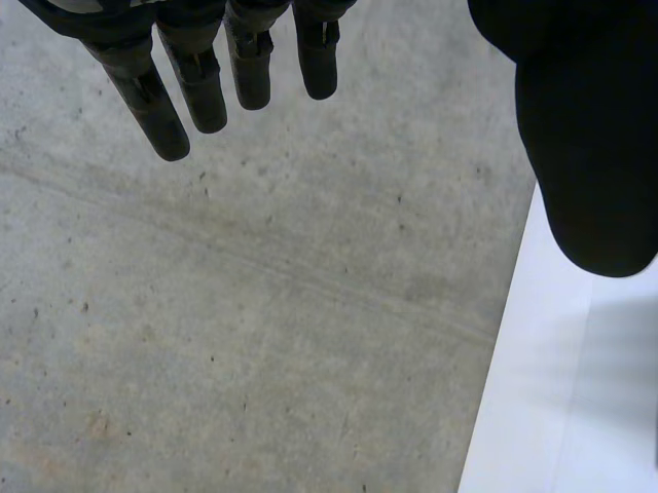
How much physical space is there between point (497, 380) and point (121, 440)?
43.3 cm

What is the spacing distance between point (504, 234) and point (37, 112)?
2.160 feet

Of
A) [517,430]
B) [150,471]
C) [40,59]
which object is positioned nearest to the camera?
[517,430]

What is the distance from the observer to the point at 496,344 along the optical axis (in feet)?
1.60

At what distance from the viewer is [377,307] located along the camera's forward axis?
1.644ft

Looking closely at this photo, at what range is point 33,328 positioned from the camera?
0.48 meters

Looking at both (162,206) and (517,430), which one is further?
(162,206)

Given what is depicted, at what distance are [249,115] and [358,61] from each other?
17.9 cm

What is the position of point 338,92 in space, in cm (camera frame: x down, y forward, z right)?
(-22.3, 57.1, 1.2)

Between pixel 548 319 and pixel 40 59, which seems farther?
pixel 40 59

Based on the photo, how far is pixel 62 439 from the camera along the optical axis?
1.500 feet

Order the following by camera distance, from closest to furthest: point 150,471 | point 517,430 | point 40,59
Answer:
1. point 517,430
2. point 150,471
3. point 40,59

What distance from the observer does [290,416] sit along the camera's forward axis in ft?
1.54

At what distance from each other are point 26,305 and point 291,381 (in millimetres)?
340

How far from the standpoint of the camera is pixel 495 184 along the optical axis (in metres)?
0.54

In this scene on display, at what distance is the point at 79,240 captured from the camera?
51.3 cm

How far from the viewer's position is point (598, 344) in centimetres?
29.6

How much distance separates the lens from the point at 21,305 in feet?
1.61

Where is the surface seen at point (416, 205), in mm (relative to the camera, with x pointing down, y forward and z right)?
(-58, 534, 115)

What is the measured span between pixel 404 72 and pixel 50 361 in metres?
0.60

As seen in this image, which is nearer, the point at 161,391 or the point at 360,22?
the point at 161,391

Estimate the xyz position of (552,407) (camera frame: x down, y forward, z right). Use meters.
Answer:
(0.128, 0.326, 0.181)
